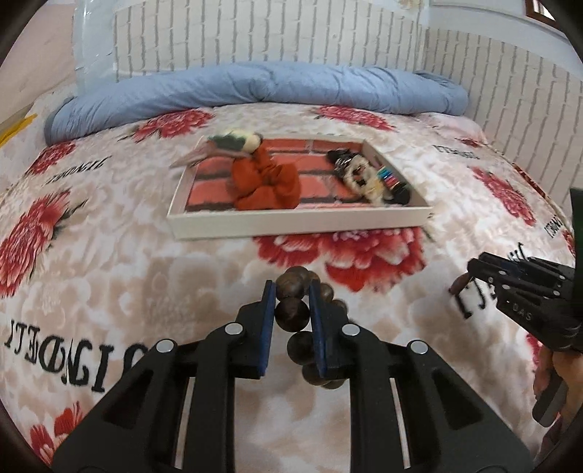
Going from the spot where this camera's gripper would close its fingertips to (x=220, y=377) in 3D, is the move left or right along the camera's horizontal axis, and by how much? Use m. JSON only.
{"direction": "left", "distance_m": 0.020}

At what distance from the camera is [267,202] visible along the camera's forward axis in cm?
25.8

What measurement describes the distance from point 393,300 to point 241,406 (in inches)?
6.67

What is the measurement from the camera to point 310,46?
0.89 meters

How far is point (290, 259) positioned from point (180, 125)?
52.9 cm

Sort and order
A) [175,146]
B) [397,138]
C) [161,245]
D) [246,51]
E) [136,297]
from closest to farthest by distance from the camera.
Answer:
1. [136,297]
2. [161,245]
3. [175,146]
4. [397,138]
5. [246,51]

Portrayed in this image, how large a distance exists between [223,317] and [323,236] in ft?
0.48

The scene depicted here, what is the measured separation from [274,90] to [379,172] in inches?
22.23

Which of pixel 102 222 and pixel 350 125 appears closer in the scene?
pixel 102 222

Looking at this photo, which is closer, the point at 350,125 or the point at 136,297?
the point at 136,297

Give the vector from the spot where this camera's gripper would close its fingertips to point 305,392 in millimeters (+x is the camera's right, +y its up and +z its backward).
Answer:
(10, -87, -8)

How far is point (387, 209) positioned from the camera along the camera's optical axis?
0.822 ft

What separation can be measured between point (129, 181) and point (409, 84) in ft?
3.49

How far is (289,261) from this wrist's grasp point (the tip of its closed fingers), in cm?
9.9

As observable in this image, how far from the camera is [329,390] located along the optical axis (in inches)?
5.50

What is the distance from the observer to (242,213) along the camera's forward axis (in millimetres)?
220

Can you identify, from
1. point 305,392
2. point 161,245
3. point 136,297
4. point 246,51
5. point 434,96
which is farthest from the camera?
point 246,51

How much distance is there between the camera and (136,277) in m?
0.19

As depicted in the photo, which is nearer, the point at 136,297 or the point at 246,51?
the point at 136,297

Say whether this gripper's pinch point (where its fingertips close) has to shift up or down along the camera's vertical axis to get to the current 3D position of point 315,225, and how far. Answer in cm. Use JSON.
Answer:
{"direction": "up", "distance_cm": 4.2}

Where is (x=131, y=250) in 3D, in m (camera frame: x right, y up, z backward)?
(-0.184, -0.021, -0.211)

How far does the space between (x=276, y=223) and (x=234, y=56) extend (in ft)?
3.64

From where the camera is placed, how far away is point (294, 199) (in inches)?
10.29

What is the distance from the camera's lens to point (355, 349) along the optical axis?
68 millimetres

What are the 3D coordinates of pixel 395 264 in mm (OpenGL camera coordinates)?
(120, -37, -238)

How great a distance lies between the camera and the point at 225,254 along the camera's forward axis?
0.23m

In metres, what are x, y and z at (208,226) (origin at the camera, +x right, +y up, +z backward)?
(-0.087, 0.006, -0.224)
